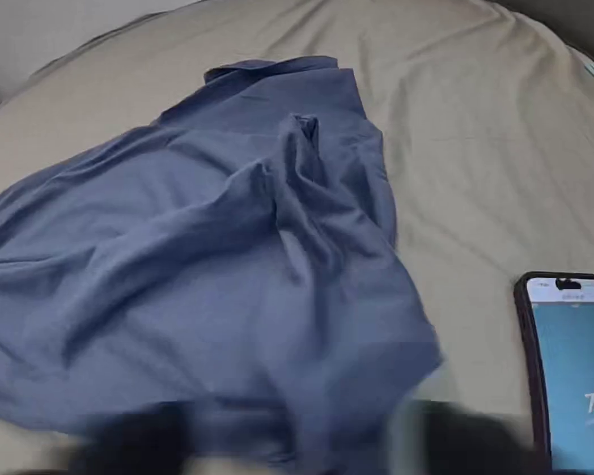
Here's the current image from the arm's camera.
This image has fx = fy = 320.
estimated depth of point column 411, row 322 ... 17.5 cm
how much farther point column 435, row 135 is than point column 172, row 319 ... 6.5 cm
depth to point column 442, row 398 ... 13.8 cm
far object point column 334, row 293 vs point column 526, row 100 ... Point column 526, row 100
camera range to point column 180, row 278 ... 22.5 cm
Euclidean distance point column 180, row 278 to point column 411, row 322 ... 16.1 cm
